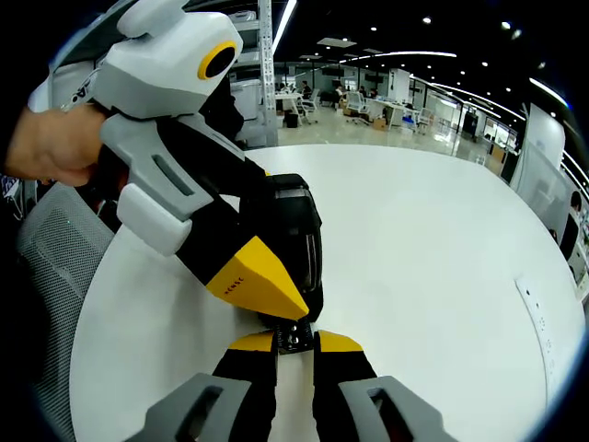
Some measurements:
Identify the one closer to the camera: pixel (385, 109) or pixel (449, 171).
Pixel (449, 171).
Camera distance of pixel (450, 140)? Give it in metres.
3.265 meters.
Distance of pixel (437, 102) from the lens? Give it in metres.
3.145 meters.
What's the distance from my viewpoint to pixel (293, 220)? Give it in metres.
0.096 meters.
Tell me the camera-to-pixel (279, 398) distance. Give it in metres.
0.094 meters.
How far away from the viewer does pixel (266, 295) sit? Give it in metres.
0.082 meters.
